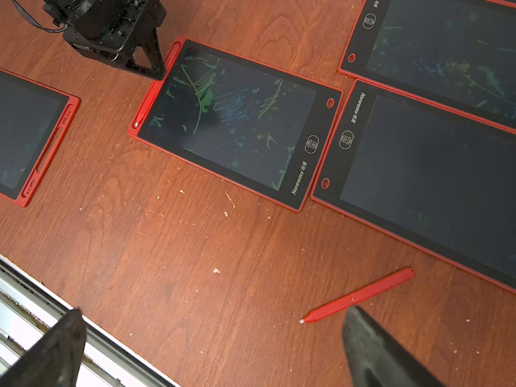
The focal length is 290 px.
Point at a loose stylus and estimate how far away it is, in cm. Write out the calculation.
Pixel: (357, 295)
Opposite edges: (300, 322), (414, 270)
Apparent size = sqrt((414 - 300)**2 + (322 - 270)**2) = 125 px
True size ~ 11.8 cm
Distance from the camera = focal length * true size / apparent size = 290 * 11.8 / 125 = 27.4 cm
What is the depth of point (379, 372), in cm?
7.7
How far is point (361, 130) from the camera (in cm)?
32.1
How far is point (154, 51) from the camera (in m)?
0.309
